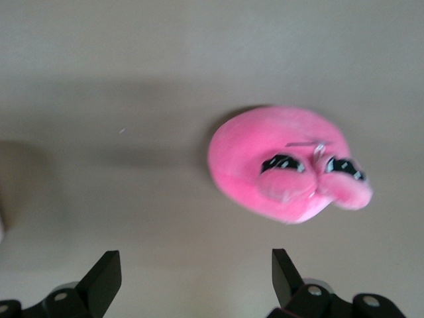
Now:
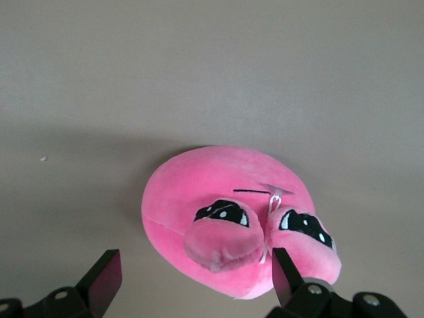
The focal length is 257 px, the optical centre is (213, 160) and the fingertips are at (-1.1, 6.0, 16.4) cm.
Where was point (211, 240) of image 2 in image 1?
[280, 184]
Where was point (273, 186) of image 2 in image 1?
[317, 138]
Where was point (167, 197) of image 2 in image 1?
[233, 154]
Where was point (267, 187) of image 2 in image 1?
[312, 139]
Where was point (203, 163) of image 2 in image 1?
[258, 125]
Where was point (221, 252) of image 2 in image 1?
[288, 191]
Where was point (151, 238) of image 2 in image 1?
[223, 185]
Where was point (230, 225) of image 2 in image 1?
[291, 173]
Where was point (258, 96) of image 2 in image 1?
[295, 56]
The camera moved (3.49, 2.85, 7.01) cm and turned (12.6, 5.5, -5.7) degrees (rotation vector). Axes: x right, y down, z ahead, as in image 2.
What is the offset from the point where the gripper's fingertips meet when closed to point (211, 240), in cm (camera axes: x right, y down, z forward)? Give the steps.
In image 1: (280, 184)
Lens distortion: small
Without the rotation = (280, 184) rotated by (-12.6, -5.5, 5.7) degrees = (251, 248)
Disparity in x = 251 - 211 = 40 px
Pixels from centre = 251 - 213 = 38 px
Depth = (focal length * move right - pixels from centre * move ahead) / disparity = (257 * 3.49 - 38 * 7.01) / 40 = (896.93 - 266.38) / 40 = 630.55 / 40 = 15.8 cm
Right of the camera = (x - centre x) * depth / focal length = (211 - 213) * 15.8 / 257 = -0.1 cm
Down from the camera = (y - centre y) * depth / focal length = (240 - 160) * 15.8 / 257 = 4.9 cm
From the fingertips = (right, down, depth) - fingertips = (-0.1, 4.9, 15.8) - (-1.1, 6.0, 16.4) = (1.0, -1.1, -0.6) cm
Between the fingers? maybe
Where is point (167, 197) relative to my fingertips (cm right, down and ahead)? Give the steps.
In image 1: (233, 154)
Lens distortion: small
Without the rotation = (233, 154) rotated by (-12.6, -5.5, 5.7) degrees = (206, 212)
Disparity in x = 206 - 167 = 39 px
Pixels from centre = 206 - 213 = -7 px
Depth = (focal length * move right - pixels from centre * move ahead) / disparity = (257 * 3.49 - (-7) * 7.01) / 39 = (896.93 - (-49.07)) / 39 = 946 / 39 = 24.3 cm
Right of the camera = (x - centre x) * depth / focal length = (167 - 213) * 24.3 / 257 = -4.3 cm
Down from the camera = (y - centre y) * depth / focal length = (197 - 160) * 24.3 / 257 = 3.5 cm
From the fingertips = (right, down, depth) - fingertips = (-4.3, 3.5, 24.3) - (-1.1, 6.0, 16.4) = (-3.2, -2.5, 7.9) cm
Between the fingers? no
